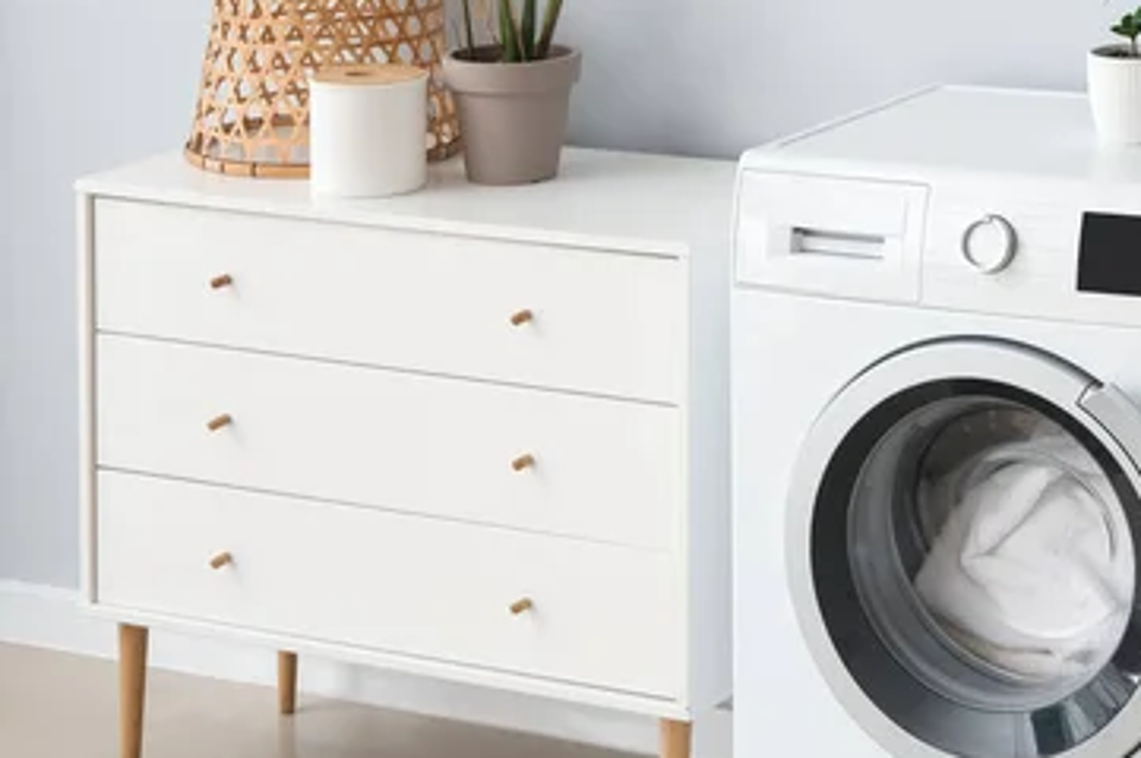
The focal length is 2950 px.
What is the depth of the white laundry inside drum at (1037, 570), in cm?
295.1
